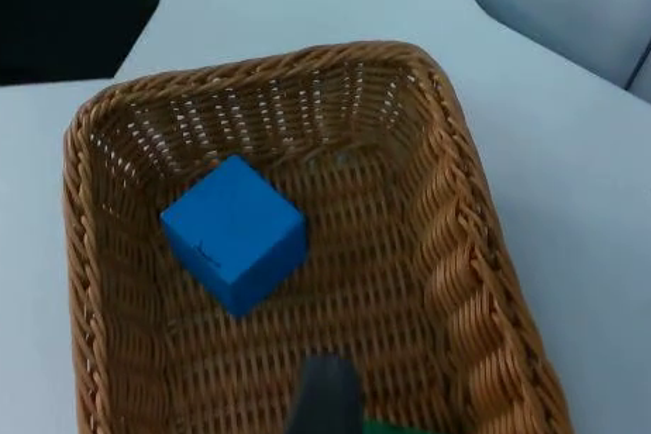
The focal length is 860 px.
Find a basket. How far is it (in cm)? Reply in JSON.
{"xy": [405, 289], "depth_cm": 43.3}
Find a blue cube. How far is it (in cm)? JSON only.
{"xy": [236, 233], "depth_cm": 39.6}
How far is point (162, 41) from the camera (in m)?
0.527
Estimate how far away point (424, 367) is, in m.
0.415
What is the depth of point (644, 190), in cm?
46.2
